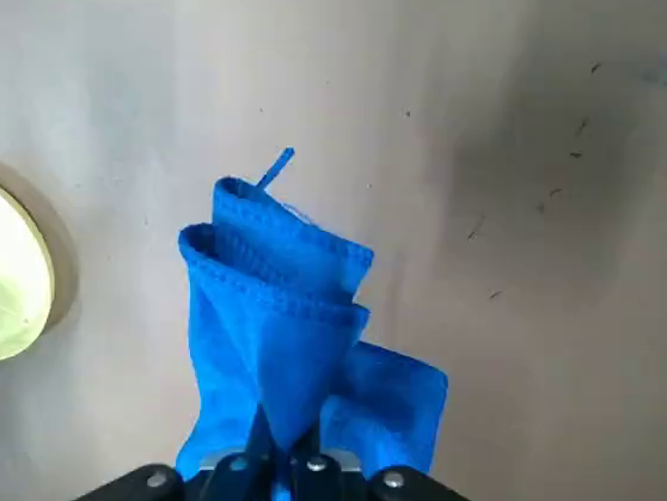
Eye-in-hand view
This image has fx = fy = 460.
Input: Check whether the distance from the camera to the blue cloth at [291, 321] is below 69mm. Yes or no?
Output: No.
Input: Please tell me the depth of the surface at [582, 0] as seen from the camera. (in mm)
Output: 298
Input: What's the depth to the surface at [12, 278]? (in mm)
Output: 383
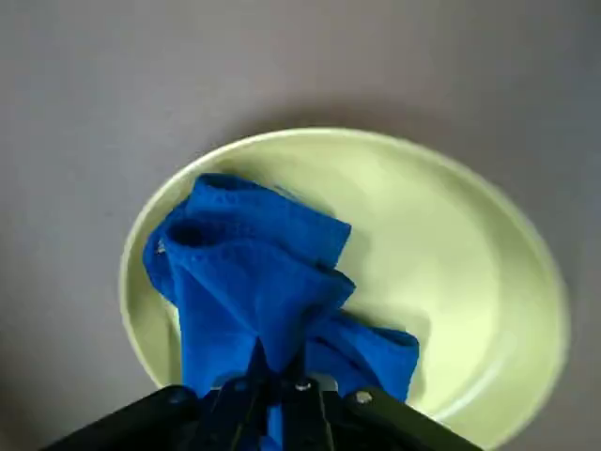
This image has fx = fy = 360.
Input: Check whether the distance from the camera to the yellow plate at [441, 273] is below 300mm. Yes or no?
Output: Yes.
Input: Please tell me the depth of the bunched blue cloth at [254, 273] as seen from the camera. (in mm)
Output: 146
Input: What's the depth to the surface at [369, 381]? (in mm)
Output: 167
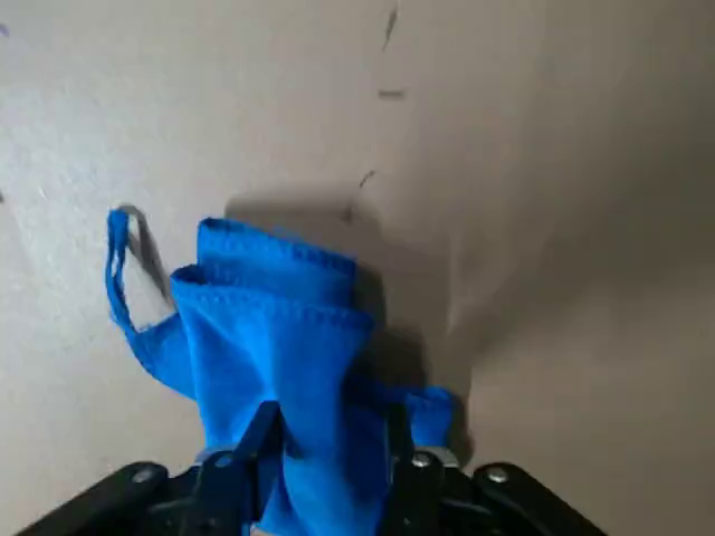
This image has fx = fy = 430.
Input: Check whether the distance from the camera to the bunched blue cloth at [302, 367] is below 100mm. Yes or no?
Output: No.
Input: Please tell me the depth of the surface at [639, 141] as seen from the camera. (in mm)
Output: 138
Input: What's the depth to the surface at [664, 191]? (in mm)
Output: 144
